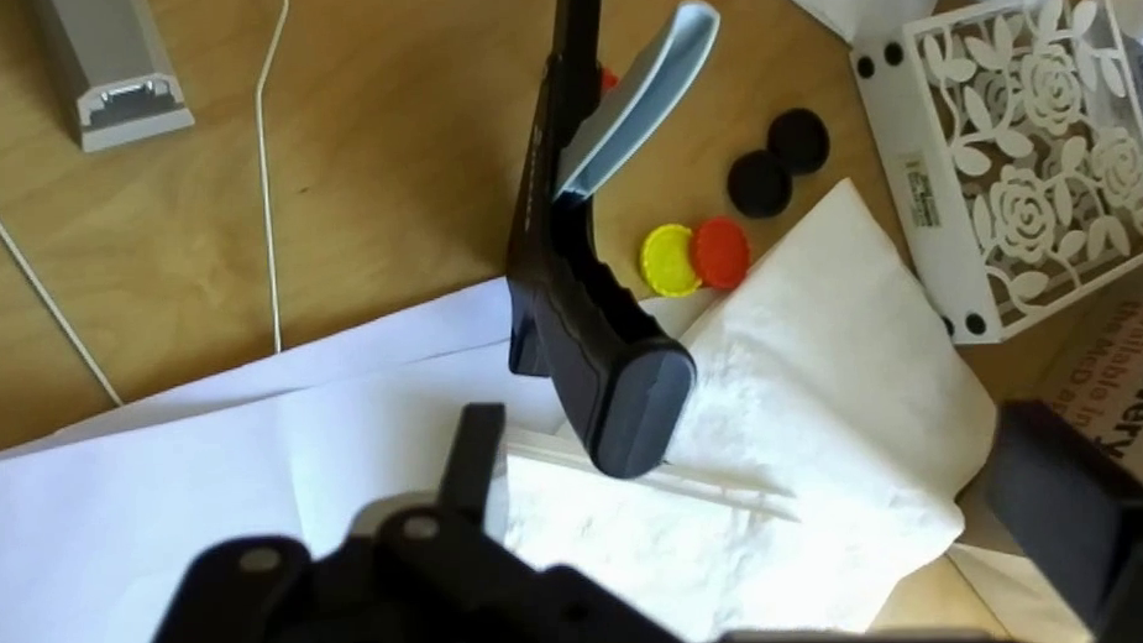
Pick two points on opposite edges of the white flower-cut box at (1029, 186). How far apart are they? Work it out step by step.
True size ≈ 15.4 cm
Opposite edges: (972, 6), (1067, 305)
Size in the image = √((1067 − 972)² + (305 − 6)²) = 314 px
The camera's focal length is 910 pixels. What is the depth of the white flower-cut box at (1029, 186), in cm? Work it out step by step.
Depth = focal length × true size / size in the image = 910 × 15.4 / 314 = 44.6 cm
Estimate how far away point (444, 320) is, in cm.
35.1
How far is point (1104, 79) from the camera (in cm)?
47.7
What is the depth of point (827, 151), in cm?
42.6
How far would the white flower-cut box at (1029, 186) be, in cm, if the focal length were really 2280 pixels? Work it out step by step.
Depth = focal length × true size / size in the image = 2280 × 15.4 / 314 = 111.8 cm
